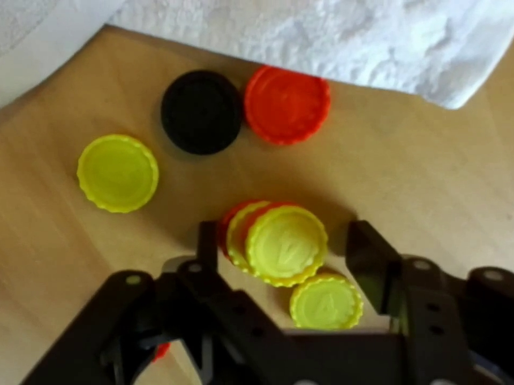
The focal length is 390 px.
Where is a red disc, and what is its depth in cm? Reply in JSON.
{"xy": [287, 105], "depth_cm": 14.7}
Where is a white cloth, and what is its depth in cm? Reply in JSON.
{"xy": [324, 43], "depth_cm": 12.6}
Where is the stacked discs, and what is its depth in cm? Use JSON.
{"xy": [288, 246], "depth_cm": 14.8}
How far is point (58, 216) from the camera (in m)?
0.168
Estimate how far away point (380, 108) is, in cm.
15.0
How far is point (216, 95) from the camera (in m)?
0.146
